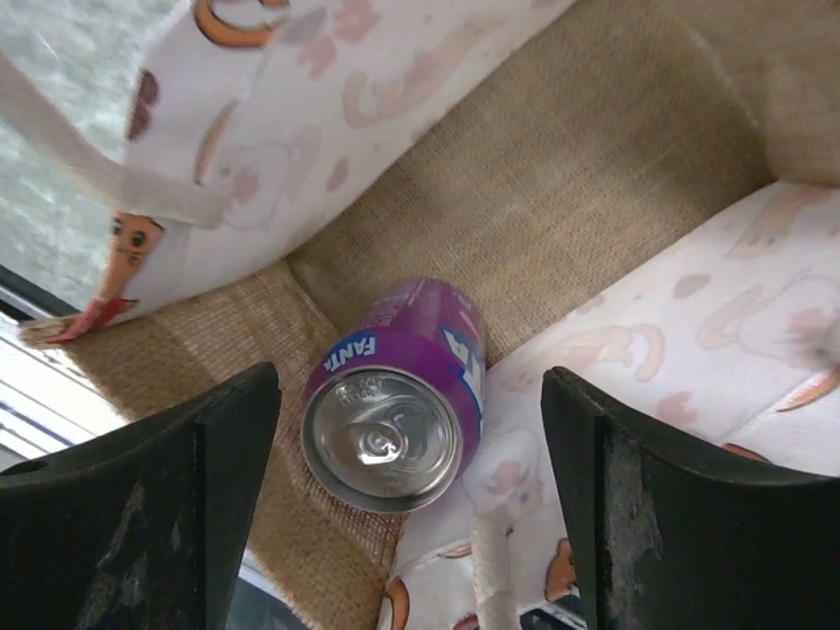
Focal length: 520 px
What left-right shift would put the TCP in line with the beverage near (394, 394)? Give it in centimetres. Return JSON. Positive means right.
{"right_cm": -0.8}
